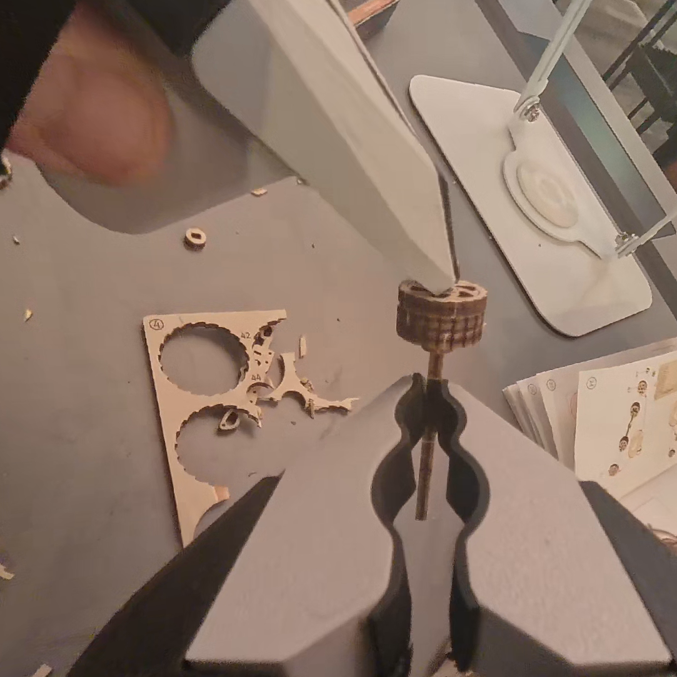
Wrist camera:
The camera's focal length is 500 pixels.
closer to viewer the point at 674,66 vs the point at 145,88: The point at 145,88.
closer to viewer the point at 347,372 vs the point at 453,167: The point at 347,372.
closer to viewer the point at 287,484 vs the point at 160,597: The point at 160,597.
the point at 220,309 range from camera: 23.7 centimetres.
